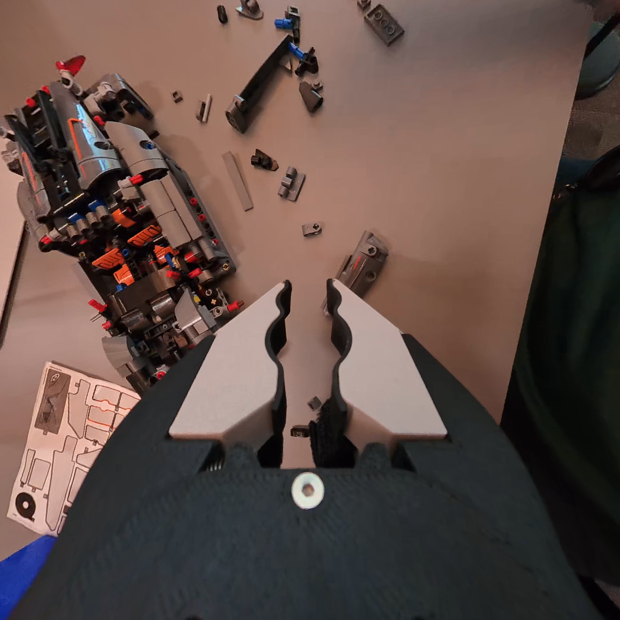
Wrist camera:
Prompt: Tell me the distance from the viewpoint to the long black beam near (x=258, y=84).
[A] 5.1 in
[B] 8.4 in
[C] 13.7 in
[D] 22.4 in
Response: [B] 8.4 in

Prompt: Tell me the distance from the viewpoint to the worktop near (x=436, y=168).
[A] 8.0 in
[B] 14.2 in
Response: [A] 8.0 in

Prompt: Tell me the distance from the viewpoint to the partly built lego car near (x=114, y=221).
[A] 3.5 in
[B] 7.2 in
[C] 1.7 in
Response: [B] 7.2 in

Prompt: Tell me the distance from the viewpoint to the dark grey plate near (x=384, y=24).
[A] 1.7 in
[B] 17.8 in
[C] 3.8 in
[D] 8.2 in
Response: [D] 8.2 in

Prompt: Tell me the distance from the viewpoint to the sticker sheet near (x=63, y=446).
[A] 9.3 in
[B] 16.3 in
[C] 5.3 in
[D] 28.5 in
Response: [A] 9.3 in

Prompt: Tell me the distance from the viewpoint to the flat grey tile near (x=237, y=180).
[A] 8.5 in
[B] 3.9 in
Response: [A] 8.5 in

